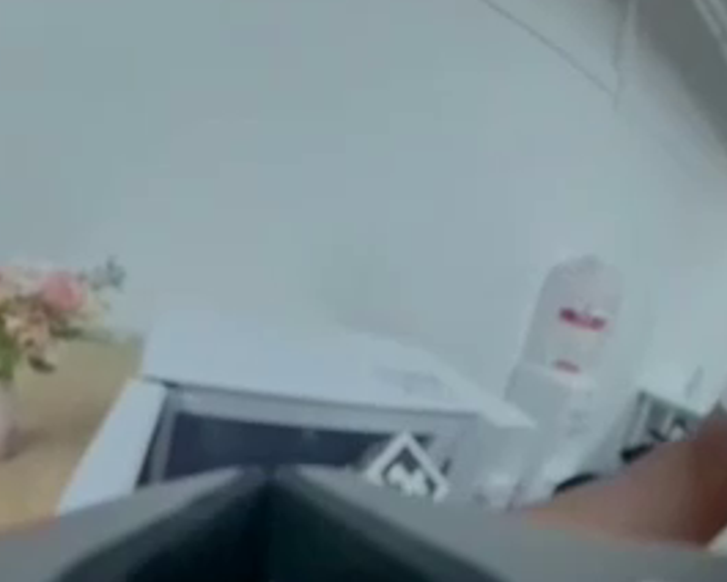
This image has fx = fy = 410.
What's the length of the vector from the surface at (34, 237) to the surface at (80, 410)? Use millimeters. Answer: 532 millimeters
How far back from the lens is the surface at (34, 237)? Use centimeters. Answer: 81.5 centimeters
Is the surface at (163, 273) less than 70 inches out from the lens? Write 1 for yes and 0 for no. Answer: 1
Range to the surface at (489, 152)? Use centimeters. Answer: 148.3 centimeters
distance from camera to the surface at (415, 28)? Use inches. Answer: 48.6 inches
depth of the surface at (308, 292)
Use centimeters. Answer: 123.3 centimeters
